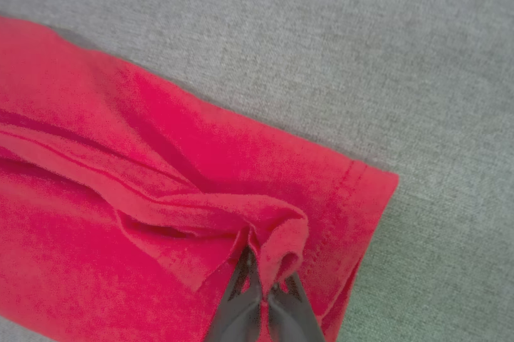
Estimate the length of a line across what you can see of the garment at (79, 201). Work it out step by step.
True span ≈ 13.3 cm
Edge pixels: (27, 327), (137, 66)
Span in the image = √((137 − 27)² + (327 − 66)²) = 283 px
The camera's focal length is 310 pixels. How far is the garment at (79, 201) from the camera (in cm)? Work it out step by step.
Depth = focal length × true span / span in the image = 310 × 13.3 / 283 = 14.6 cm
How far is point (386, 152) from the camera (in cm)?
12.7
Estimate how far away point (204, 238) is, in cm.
12.4
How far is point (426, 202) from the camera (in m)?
0.125
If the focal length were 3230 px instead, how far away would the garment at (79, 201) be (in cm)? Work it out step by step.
Depth = focal length × true span / span in the image = 3230 × 13.3 / 283 = 151.8 cm
